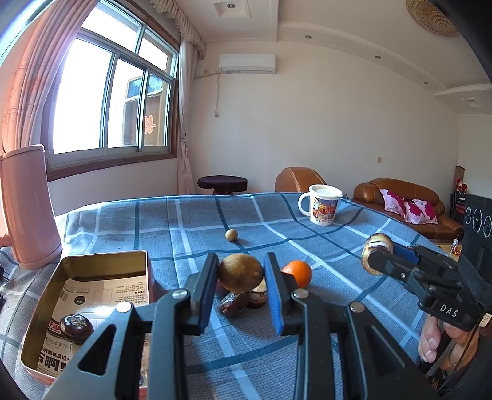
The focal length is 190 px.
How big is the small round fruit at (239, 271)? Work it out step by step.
True size ≈ 2.7 cm
Edge pixels: (221, 283), (258, 261)
Apparent size = √((258 - 221)² + (283 - 261)²) = 43 px
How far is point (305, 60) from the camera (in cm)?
195.8
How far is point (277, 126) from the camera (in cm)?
234.7
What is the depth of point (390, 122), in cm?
202.7
